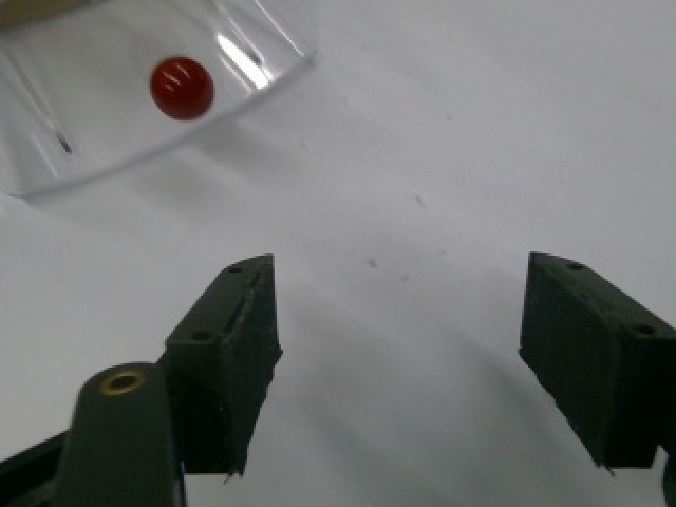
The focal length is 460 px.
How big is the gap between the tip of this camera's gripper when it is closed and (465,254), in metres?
0.033

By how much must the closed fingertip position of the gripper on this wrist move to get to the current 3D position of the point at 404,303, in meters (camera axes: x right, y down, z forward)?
(0.004, 0.007, 0.016)

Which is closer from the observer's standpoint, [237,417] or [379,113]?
[237,417]

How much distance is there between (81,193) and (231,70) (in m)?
0.074

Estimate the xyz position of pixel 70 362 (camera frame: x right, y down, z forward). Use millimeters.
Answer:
(-72, 29, 128)

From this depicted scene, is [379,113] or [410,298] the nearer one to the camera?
[410,298]

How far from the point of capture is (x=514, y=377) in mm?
116

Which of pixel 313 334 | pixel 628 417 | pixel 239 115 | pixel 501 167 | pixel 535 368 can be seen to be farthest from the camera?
pixel 239 115

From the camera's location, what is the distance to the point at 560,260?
0.291 ft

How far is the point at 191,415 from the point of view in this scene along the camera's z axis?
0.068 m

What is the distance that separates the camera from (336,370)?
120 mm

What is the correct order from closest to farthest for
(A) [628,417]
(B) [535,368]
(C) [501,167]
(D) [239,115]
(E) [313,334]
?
(A) [628,417] → (B) [535,368] → (E) [313,334] → (C) [501,167] → (D) [239,115]

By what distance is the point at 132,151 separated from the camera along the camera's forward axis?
0.167m

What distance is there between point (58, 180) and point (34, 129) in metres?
0.030

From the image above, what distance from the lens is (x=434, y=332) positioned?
12.3 centimetres

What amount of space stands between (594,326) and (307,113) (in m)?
0.129

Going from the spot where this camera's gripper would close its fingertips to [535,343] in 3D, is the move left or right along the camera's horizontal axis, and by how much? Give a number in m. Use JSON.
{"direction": "right", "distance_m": 0.024}

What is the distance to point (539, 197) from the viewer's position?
0.469 ft

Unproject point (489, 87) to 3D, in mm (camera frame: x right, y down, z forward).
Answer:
(57, -63, 170)

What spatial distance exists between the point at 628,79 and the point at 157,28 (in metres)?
0.195

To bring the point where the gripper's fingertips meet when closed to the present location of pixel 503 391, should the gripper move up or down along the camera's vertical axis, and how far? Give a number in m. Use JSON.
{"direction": "down", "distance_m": 0.029}

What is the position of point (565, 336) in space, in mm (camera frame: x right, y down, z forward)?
(40, 15, 79)

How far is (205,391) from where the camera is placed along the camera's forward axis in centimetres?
6.7

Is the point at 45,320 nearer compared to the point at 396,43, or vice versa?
the point at 45,320

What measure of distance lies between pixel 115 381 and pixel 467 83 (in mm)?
157

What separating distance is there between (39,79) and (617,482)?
240 millimetres

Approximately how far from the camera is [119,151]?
16.7cm
